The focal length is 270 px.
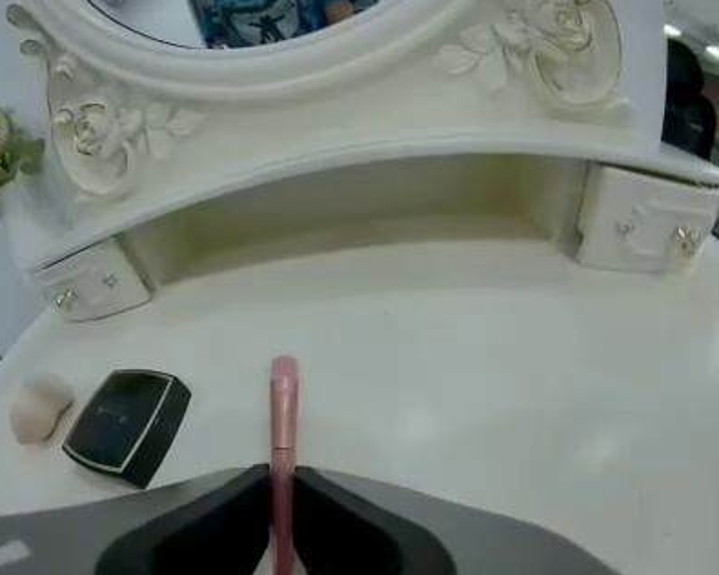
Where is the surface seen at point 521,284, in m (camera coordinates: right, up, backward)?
(0.115, 0.005, -0.195)

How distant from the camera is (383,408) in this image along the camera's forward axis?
0.410ft

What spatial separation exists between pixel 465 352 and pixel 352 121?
23.4 centimetres

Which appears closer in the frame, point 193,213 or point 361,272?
point 361,272

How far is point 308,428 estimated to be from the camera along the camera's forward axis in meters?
0.118

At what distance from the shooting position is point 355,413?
12.3 centimetres

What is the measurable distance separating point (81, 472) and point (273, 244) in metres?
0.263

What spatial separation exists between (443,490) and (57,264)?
361mm

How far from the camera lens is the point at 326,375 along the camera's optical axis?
0.143 m

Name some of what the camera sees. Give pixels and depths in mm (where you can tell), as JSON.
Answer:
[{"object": "black compact", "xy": [124, 419], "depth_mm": 97}, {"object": "pink tube", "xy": [283, 424]}, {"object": "beige sponge", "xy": [39, 410], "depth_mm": 93}, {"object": "dressing table", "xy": [519, 370], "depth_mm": 137}]

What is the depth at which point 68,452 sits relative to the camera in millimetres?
77

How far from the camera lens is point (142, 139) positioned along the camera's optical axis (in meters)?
0.243

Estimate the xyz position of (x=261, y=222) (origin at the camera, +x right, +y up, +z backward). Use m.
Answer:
(-0.112, 0.080, -0.312)

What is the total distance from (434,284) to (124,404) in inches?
8.40

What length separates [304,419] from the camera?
0.400ft

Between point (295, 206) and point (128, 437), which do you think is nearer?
point (128, 437)

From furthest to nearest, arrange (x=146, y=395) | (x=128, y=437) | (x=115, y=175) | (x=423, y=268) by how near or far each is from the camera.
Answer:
1. (x=115, y=175)
2. (x=423, y=268)
3. (x=146, y=395)
4. (x=128, y=437)

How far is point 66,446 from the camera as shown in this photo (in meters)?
0.079
